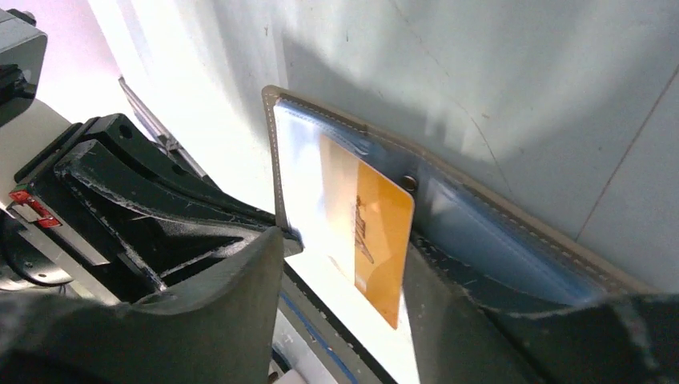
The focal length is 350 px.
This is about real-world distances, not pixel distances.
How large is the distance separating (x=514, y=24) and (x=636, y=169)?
4.2cm

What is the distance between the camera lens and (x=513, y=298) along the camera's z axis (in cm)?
7.3

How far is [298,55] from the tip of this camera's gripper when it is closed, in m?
0.081

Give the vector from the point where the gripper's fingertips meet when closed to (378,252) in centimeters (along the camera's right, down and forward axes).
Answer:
(1.5, 0.7, -0.7)

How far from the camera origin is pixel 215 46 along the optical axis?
0.724 feet

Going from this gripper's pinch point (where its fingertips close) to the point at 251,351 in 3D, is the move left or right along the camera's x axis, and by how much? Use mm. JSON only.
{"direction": "left", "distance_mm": 25}

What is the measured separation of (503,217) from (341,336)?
0.772 feet

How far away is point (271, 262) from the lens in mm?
123

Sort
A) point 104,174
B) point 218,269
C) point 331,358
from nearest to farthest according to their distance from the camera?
1. point 218,269
2. point 104,174
3. point 331,358

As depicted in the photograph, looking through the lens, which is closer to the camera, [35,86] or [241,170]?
[35,86]

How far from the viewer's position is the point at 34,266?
0.175 meters

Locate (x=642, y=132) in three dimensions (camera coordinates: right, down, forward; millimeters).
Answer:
(62, -13, 70)

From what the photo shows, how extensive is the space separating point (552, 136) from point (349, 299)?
19.2 cm

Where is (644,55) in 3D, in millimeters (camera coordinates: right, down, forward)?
(57, -26, 65)

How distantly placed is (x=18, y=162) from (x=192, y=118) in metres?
0.210

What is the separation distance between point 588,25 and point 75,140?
20.4cm

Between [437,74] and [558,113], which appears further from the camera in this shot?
[437,74]

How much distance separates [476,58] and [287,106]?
9.1 cm

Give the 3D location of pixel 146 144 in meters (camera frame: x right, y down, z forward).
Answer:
(-0.106, -0.027, 0.185)

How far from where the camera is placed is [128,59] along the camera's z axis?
1.589 feet

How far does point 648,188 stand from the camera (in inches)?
2.90

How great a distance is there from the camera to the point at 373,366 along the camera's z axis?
27.6 centimetres

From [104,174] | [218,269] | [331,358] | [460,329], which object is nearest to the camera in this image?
[460,329]

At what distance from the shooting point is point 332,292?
0.267m

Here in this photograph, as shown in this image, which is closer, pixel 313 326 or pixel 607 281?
pixel 607 281

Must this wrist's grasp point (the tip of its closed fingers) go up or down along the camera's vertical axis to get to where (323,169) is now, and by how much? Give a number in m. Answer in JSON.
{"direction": "up", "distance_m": 0.028}

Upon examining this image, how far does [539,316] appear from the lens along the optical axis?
44 millimetres
